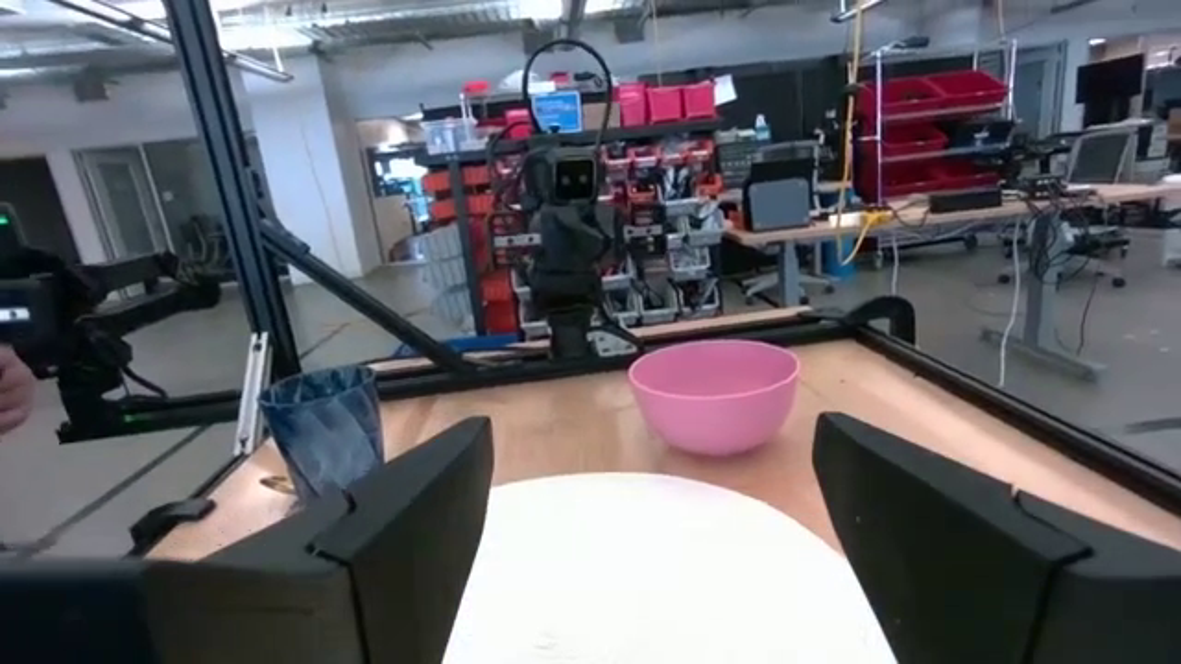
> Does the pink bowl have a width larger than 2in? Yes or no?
Yes.
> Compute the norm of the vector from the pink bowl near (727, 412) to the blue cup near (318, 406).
12.3in.
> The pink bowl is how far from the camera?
18.3in.
